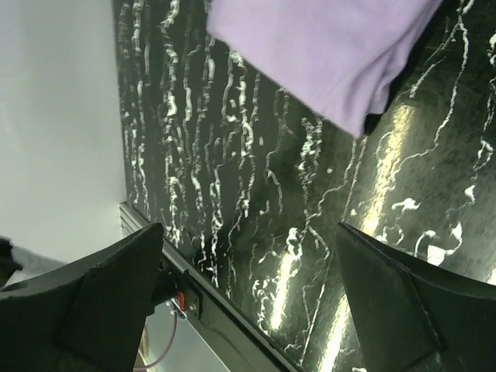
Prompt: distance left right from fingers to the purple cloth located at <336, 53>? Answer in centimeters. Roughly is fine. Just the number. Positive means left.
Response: -7

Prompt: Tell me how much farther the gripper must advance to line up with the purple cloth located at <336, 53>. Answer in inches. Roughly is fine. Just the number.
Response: 6

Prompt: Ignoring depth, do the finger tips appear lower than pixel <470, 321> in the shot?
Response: no

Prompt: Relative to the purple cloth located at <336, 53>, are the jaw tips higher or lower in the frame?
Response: lower

